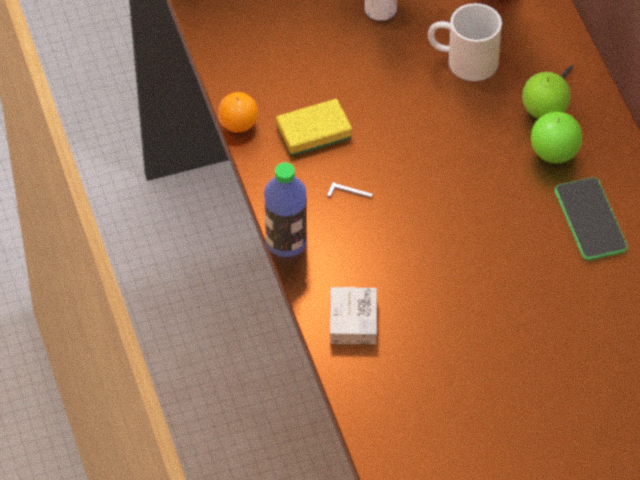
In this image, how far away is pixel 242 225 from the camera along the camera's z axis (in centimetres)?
523.3

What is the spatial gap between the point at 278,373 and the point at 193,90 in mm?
573

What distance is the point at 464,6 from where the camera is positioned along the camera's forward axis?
437.1 cm

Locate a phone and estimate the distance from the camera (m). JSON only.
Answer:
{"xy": [591, 219], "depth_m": 4.215}

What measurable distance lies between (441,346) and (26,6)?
1.827 meters

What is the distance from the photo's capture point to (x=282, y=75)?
441.1 centimetres

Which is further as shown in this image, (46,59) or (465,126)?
(46,59)

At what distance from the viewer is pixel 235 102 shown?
429.9 cm

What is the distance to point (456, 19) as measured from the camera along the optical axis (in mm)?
4378

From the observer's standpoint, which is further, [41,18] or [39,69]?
[41,18]

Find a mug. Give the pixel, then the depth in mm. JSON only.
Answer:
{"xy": [471, 41], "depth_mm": 4327}

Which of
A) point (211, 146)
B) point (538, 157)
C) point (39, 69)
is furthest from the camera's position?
point (211, 146)

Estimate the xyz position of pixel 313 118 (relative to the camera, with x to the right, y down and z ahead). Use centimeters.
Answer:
(-1.0, -19.6, 432.0)

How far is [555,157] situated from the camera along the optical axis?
425.6 cm

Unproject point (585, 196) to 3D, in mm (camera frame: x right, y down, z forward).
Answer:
(421, -69, 4243)

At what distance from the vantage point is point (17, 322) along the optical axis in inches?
200.50

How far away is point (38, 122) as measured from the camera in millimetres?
4084

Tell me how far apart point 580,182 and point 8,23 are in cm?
93.7

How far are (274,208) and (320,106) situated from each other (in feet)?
0.994
